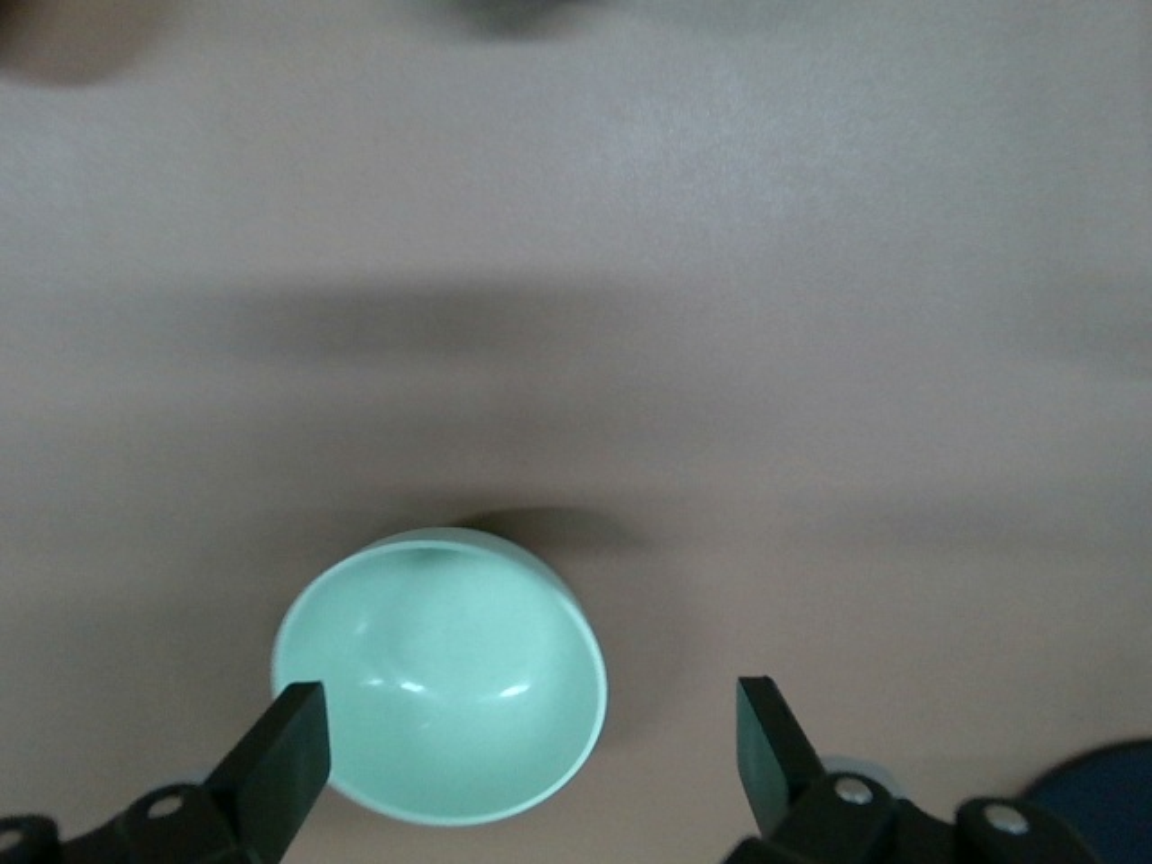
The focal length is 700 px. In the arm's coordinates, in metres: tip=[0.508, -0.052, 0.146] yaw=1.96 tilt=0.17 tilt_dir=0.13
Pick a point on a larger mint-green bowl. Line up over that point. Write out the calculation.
Larger mint-green bowl: pixel (454, 652)
Going straight down, the gripper lands at: (566, 475)
Error right in the picture ~ -0.055 m
Error up in the picture ~ -0.086 m
Picture right, in the arm's axes = (cos(yaw), sin(yaw)) = (cos(1.96), sin(1.96)) = (-0.379, 0.925)
Picture up, in the arm's axes = (-sin(yaw), cos(yaw)) = (-0.925, -0.379)
Move = error right * picture right + error up * picture up = -0.055 * (-0.379, 0.925) + (-0.086) * (-0.925, -0.379) = (0.100, -0.018) m
Goal = tip + move = (0.508, -0.052) + (0.100, -0.018) = (0.608, -0.070) m
Distance to move = sqrt(0.100**2 + (-0.018)**2) = 0.102 m
Lined up already (within 0.02 m)? 0.102 >= 0.02, so no
